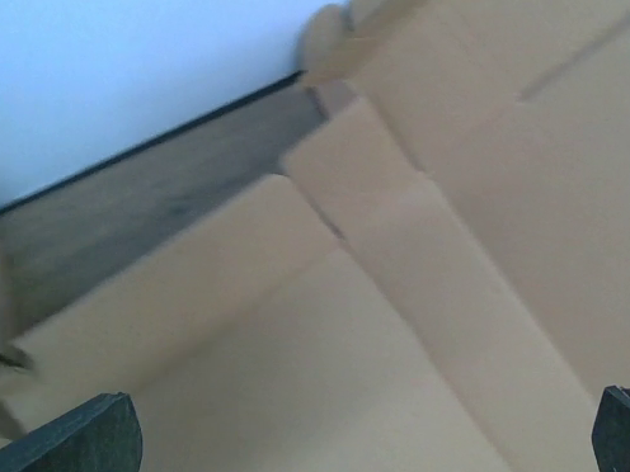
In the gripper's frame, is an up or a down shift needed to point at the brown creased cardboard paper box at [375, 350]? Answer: It's down in the gripper's frame.
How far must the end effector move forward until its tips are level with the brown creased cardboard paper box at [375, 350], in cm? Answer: About 15.6 cm, forward only.
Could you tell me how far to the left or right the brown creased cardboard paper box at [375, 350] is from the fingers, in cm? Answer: Approximately 0.5 cm right.
